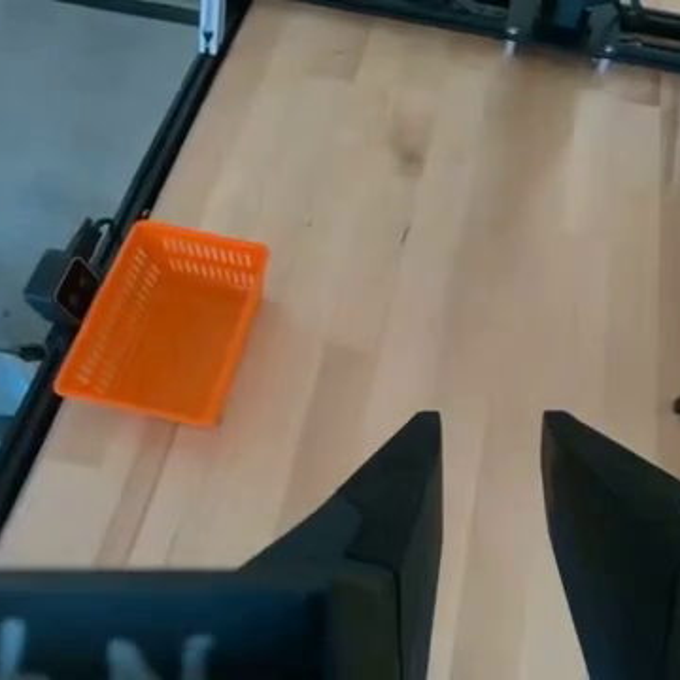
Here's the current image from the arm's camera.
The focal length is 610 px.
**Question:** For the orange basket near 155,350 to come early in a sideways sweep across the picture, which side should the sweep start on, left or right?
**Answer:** Left.

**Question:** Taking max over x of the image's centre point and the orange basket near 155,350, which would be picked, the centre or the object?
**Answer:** The centre.

